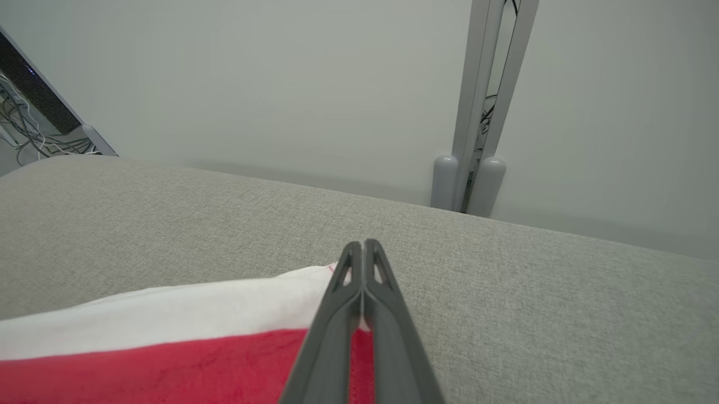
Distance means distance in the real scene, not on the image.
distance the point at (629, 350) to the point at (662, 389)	0.8 in.
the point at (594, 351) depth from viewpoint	5.2 in.
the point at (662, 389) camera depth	4.5 in.
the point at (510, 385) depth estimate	5.1 in.
